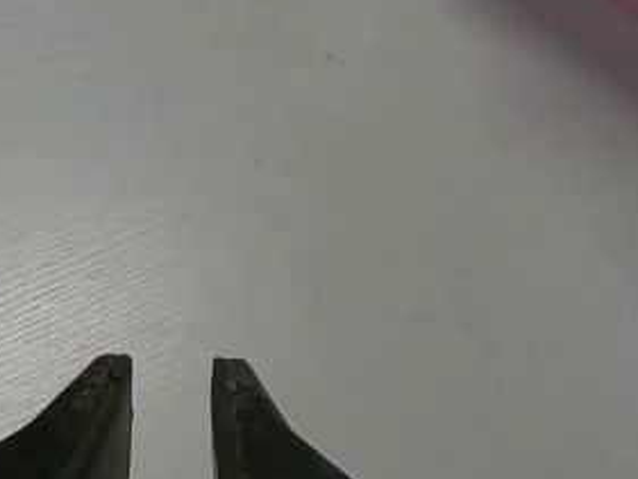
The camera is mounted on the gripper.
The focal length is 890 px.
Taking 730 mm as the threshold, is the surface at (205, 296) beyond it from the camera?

no

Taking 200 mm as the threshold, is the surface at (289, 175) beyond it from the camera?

yes

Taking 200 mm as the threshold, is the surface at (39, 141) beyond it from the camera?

yes

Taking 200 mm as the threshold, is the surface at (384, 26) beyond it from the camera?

yes

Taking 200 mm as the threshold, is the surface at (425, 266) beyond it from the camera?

yes

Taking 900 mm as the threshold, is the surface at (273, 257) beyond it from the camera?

no

